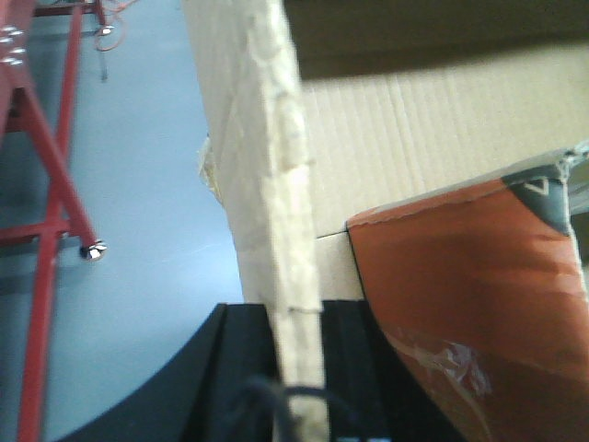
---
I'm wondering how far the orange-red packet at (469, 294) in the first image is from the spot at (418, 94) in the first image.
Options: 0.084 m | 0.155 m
0.155 m
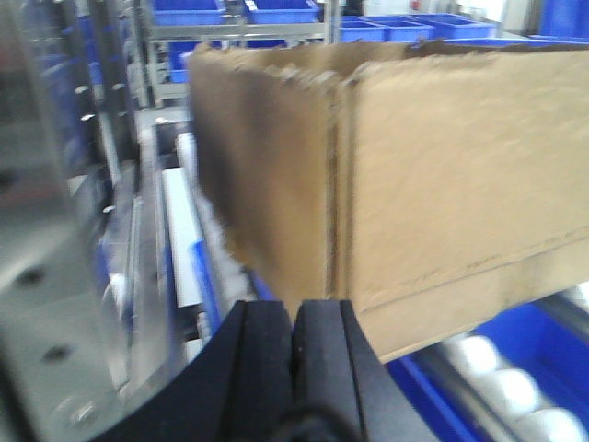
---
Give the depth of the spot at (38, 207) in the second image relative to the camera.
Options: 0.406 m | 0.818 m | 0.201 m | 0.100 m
0.201 m
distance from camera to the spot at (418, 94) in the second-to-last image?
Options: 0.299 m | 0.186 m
0.299 m
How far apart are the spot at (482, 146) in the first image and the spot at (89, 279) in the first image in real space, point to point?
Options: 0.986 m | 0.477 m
0.986 m
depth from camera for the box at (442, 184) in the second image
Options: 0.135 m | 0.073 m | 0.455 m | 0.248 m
0.248 m
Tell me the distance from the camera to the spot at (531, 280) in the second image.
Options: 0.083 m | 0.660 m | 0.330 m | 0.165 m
0.330 m
